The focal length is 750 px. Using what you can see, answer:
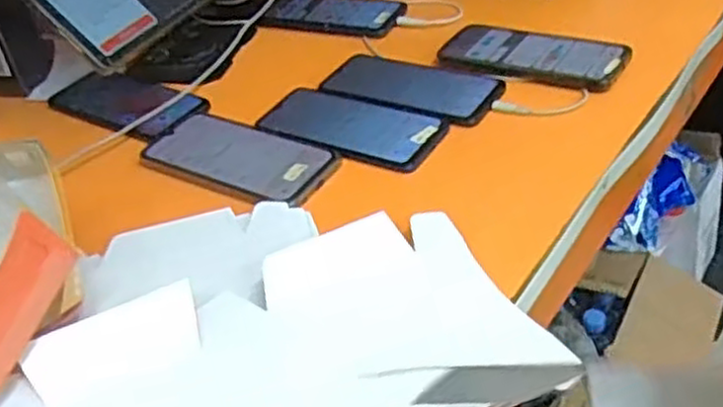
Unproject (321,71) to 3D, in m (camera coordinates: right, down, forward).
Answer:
(-0.039, -0.129, 0.734)

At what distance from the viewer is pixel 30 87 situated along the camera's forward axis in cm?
78.4

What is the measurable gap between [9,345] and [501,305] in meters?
0.286

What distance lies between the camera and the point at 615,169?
577 mm

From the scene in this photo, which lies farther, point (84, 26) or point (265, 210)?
point (84, 26)

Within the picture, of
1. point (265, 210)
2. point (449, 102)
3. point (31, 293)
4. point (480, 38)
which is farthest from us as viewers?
point (480, 38)

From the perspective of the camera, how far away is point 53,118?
2.403ft

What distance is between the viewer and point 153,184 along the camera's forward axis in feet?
2.045

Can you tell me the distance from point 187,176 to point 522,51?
33.2cm

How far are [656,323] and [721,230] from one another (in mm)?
333

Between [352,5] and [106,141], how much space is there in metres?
0.315

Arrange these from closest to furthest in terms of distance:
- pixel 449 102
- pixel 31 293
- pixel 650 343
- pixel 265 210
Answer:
pixel 31 293 < pixel 265 210 < pixel 449 102 < pixel 650 343

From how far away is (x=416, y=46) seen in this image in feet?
2.467

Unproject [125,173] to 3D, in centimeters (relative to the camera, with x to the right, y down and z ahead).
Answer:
(-20.2, -2.6, 64.1)

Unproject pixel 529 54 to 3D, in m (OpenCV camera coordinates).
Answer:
(0.158, -0.139, 0.701)

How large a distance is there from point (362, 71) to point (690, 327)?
0.715m

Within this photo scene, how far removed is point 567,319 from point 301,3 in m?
0.496

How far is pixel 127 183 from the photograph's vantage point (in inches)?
24.81

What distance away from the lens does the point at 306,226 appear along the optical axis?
1.854 feet

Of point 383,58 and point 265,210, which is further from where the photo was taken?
point 383,58

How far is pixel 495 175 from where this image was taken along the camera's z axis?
594mm

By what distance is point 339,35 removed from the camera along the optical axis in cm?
79.5

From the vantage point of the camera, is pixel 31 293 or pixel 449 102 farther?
pixel 449 102
